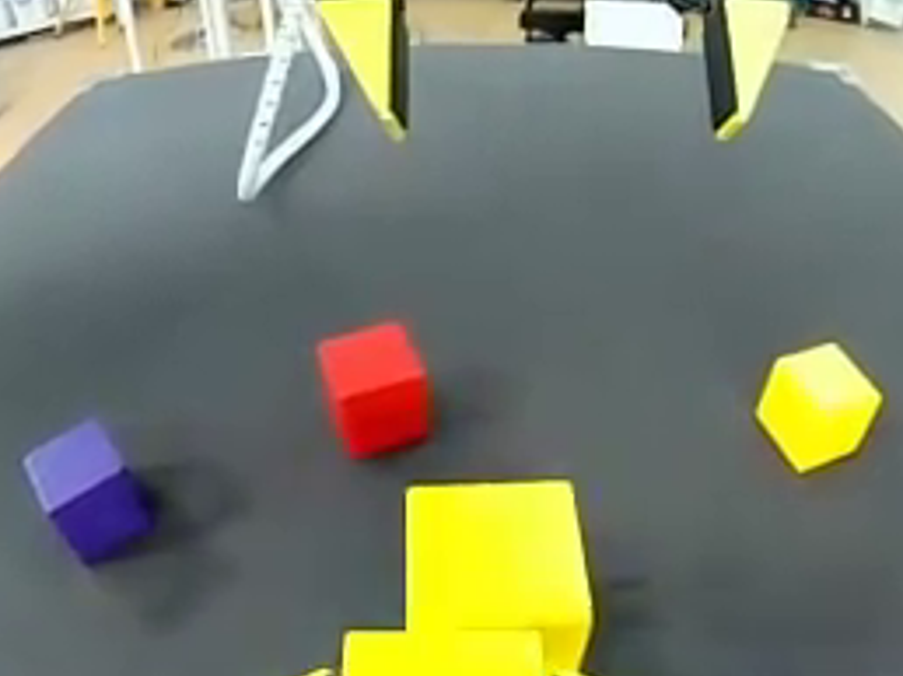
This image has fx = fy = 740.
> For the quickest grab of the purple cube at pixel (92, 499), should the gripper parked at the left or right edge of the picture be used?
left
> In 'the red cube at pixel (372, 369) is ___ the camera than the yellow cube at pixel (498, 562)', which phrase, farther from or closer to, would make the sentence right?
farther from
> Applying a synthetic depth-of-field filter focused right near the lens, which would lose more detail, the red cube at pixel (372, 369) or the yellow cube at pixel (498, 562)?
the red cube
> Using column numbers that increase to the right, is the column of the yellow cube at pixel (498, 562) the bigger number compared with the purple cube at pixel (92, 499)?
yes
